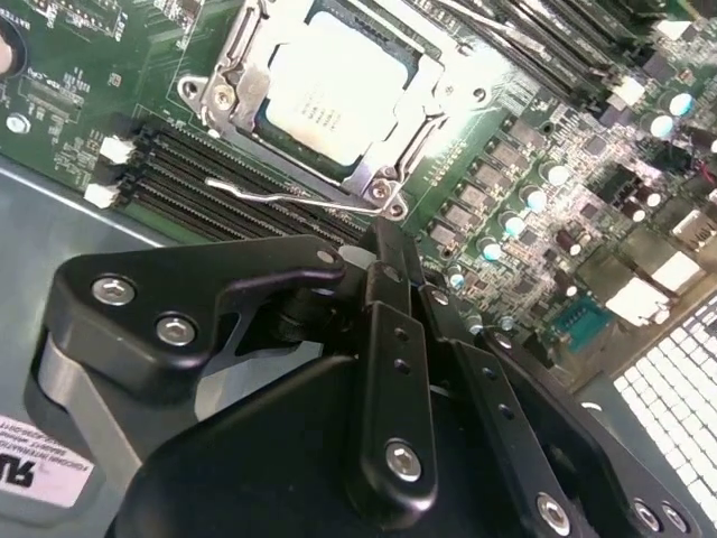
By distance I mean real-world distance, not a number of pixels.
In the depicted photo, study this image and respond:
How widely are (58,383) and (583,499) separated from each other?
9.8 cm

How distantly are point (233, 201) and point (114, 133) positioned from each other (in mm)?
50

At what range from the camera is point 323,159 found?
0.178 meters

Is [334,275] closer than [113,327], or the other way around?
[113,327]

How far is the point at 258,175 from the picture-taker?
185mm

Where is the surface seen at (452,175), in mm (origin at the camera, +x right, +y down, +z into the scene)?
(40, -39, 188)

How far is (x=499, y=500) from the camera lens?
2.65 inches

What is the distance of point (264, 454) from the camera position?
62mm

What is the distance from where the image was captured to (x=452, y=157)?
18.4 centimetres

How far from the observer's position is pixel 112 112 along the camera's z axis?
17.3 centimetres

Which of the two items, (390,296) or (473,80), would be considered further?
(473,80)

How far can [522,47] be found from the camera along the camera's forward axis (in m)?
0.162

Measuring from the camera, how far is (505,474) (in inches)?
2.71

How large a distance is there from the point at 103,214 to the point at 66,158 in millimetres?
26

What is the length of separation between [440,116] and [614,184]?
0.272 ft

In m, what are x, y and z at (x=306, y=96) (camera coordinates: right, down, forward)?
(-0.019, -0.063, 0.164)
